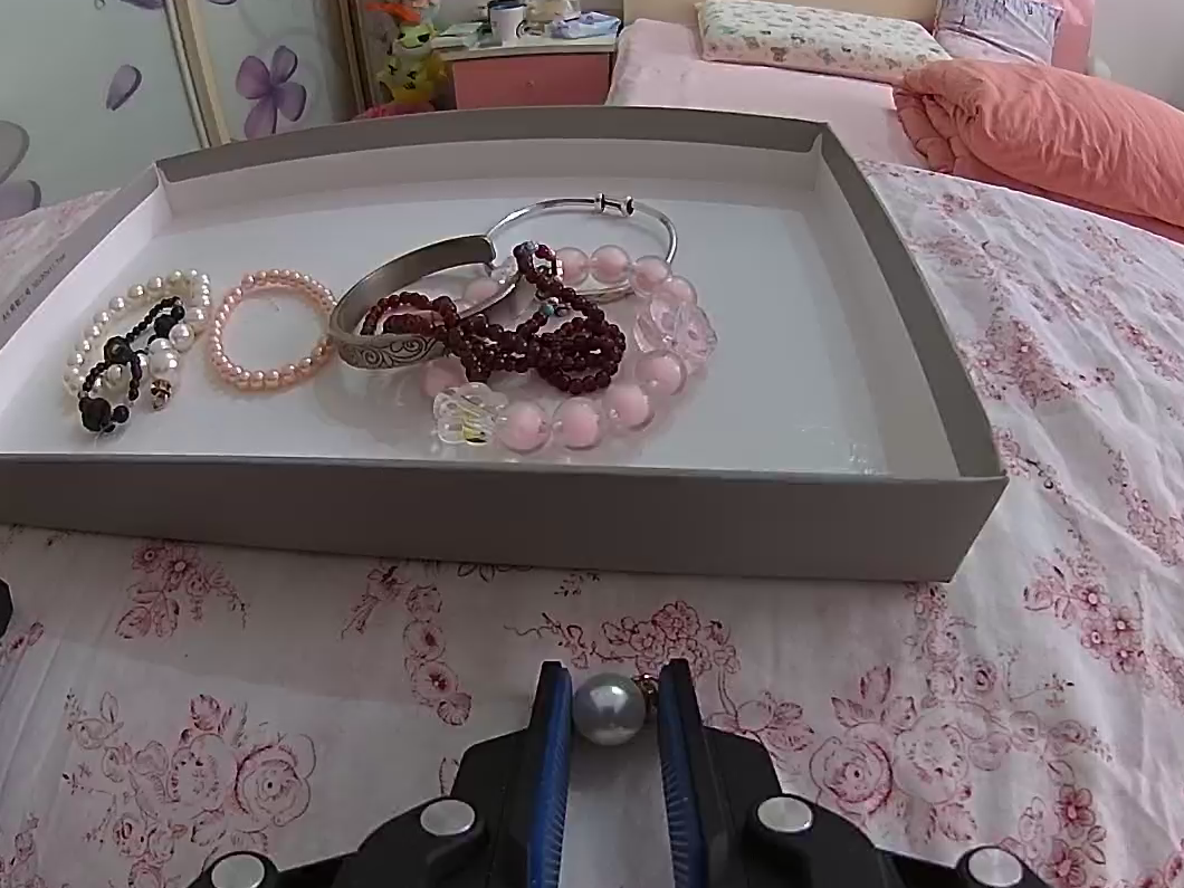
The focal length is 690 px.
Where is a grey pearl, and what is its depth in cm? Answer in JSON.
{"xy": [607, 707], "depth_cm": 11.5}
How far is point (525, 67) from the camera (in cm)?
155.0
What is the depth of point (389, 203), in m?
0.259
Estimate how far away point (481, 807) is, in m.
0.077
